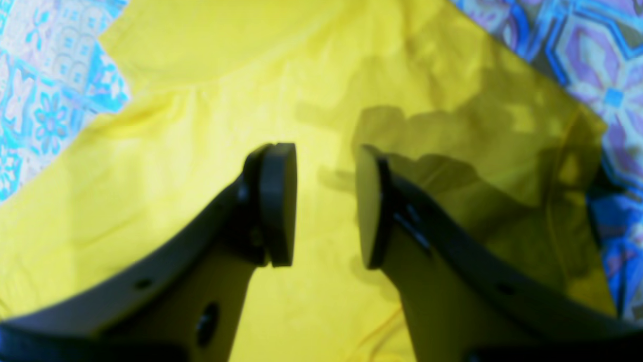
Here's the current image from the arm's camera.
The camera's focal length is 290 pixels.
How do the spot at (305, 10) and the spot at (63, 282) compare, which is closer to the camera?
spot at (305, 10)
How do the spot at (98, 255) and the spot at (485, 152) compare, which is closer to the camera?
spot at (485, 152)
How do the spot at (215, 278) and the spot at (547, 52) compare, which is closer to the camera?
spot at (215, 278)
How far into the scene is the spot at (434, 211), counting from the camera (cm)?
7.9
